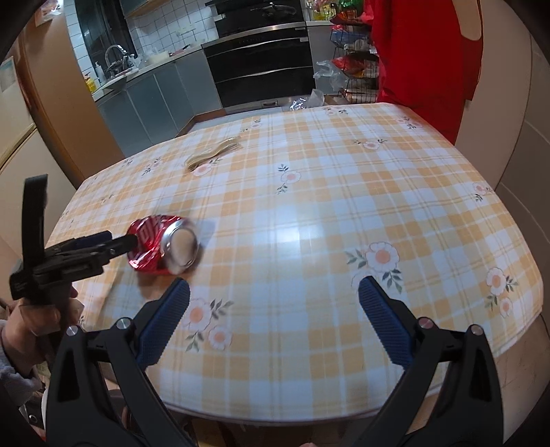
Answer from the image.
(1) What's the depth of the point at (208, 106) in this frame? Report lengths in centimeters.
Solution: 181.5 cm
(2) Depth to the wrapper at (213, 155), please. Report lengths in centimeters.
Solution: 40.0 cm
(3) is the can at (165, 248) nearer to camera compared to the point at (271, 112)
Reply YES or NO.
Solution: YES
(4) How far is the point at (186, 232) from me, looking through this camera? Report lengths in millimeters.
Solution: 230 mm
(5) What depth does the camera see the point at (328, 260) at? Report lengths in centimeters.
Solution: 21.9 cm
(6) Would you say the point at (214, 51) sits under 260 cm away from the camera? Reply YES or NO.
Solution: YES
